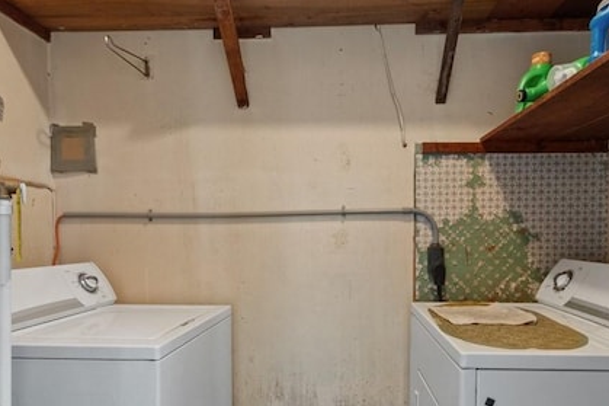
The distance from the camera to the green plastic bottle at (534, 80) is 1.57 m.
